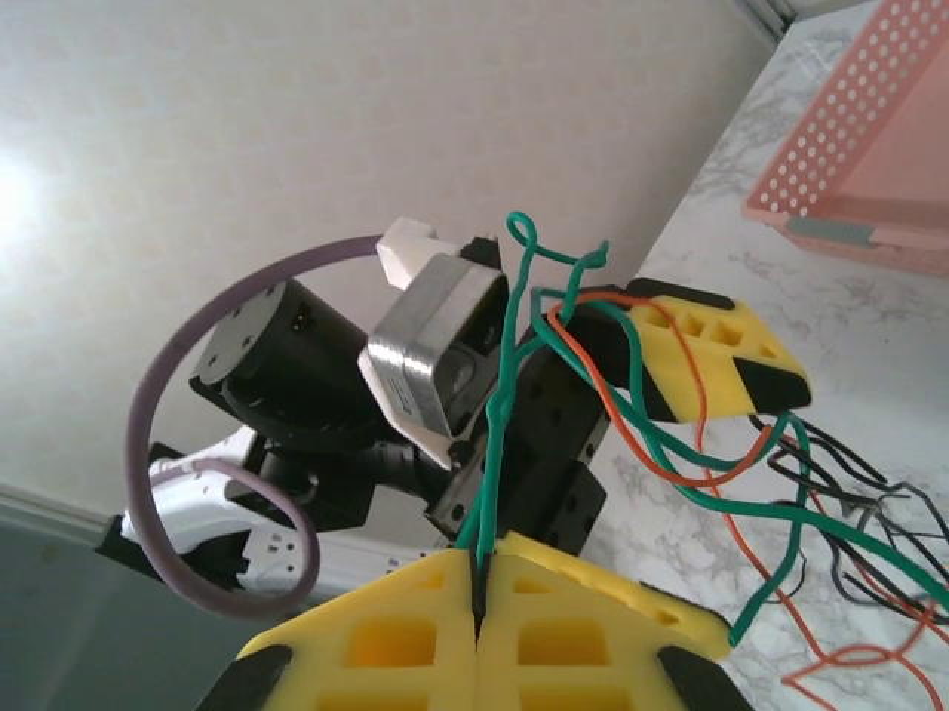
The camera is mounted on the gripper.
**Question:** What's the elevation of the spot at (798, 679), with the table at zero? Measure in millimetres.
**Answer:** It's 0mm up.

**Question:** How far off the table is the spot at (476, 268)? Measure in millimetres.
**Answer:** Its height is 385mm.

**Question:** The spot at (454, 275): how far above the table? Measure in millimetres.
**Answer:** It's 390mm up.

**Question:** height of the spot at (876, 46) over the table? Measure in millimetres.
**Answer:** Its height is 63mm.

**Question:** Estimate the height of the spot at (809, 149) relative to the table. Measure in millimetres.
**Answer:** It's 59mm up.

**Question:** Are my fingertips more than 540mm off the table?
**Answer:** No

